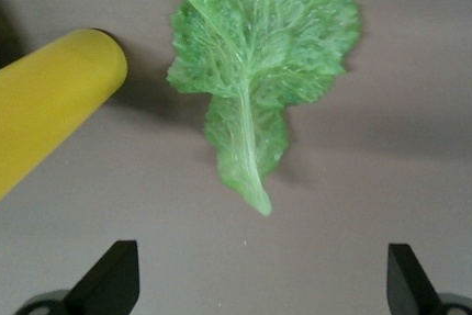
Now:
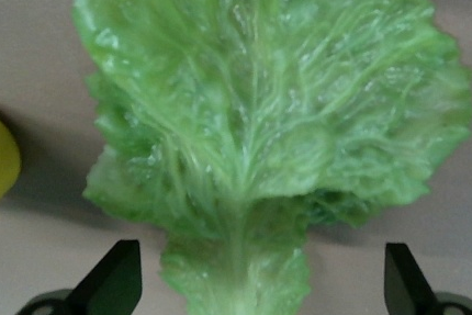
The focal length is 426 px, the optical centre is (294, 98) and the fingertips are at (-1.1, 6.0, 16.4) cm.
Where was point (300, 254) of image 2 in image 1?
[281, 120]
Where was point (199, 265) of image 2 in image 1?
[225, 117]
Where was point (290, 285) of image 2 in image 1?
[276, 137]
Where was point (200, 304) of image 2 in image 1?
[225, 142]
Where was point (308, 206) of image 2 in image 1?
[282, 74]
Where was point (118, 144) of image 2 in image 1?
[183, 55]
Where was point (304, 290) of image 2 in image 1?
[284, 143]
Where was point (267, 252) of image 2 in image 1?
[262, 114]
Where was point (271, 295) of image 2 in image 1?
[265, 141]
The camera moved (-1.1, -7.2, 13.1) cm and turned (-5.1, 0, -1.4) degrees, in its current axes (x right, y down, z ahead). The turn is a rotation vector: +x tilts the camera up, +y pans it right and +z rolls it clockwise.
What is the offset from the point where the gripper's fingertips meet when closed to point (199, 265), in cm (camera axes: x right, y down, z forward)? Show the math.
Same point in image 1: (225, 117)
Lens distortion: small
With the camera's turn undone = (225, 117) rotated by (5.1, 0, 1.4) degrees = (225, 77)
Shift in y = 77 - 265 = -188 px
Pixels from centre = 77 - 98 = -21 px
Depth = (focal length * move down - pixels from centre * move ahead) / shift = (426 * (-7.2) - (-21) * 13.1) / (-188) = (-3067.2 - (-275.1)) / (-188) = -2792.1 / (-188) = 14.9 cm
Right of the camera = (x - centre x) * depth / focal length = (199 - 294) * 14.9 / 426 = -3.3 cm
Down from the camera = (y - centre y) * depth / focal length = (265 - 98) * 14.9 / 426 = 5.8 cm
From the fingertips = (right, down, depth) - fingertips = (-3.3, 5.8, 14.9) - (-1.1, 6.0, 16.4) = (-2.2, -0.2, -1.5) cm
Between the fingers? maybe
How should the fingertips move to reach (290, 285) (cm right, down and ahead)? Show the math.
Same point in image 1: (276, 137)
Lens distortion: small
With the camera's turn undone = (276, 137) rotated by (5.1, 0, 1.4) degrees = (276, 99)
Shift in y = 99 - 285 = -186 px
Pixels from centre = 99 - 98 = 1 px
Depth = (focal length * move down - pixels from centre * move ahead) / shift = (426 * (-7.2) - 1 * 13.1) / (-186) = (-3067.2 - 13.1) / (-186) = -3080.3 / (-186) = 16.6 cm
Right of the camera = (x - centre x) * depth / focal length = (290 - 294) * 16.6 / 426 = -0.2 cm
Down from the camera = (y - centre y) * depth / focal length = (285 - 98) * 16.6 / 426 = 7.3 cm
From the fingertips = (right, down, depth) - fingertips = (-0.2, 7.3, 16.6) - (-1.1, 6.0, 16.4) = (0.9, 1.3, 0.2) cm
Between the fingers? maybe
